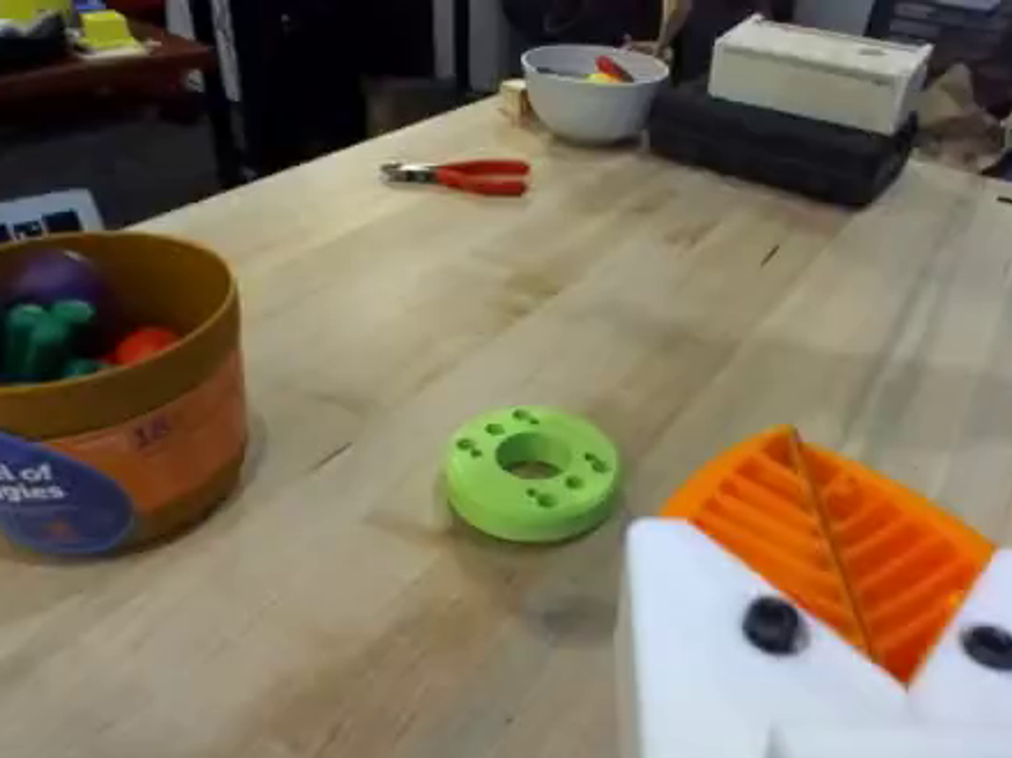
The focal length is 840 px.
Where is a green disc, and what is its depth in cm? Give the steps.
Location: (531, 457)
Edge pixels: (446, 473), (618, 473)
Size in the image = 618 − 446 = 172 px
Real size ≈ 8.4 cm
Distance = focal length × real size ÷ size in the image = 840 × 8.4 ÷ 172 = 41.0 cm
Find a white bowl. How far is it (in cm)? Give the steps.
Location: (591, 114)
Edge pixels: (529, 93), (653, 93)
Size in the image = 653 − 529 = 124 px
Real size ≈ 12.4 cm
Distance = focal length × real size ÷ size in the image = 840 × 12.4 ÷ 124 = 84.0 cm
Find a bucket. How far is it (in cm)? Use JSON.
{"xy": [91, 461], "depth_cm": 33.5}
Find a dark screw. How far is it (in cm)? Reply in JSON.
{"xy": [775, 641], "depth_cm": 10.7}
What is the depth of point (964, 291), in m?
0.66
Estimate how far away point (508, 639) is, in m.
0.35
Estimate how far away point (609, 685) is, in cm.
34.0
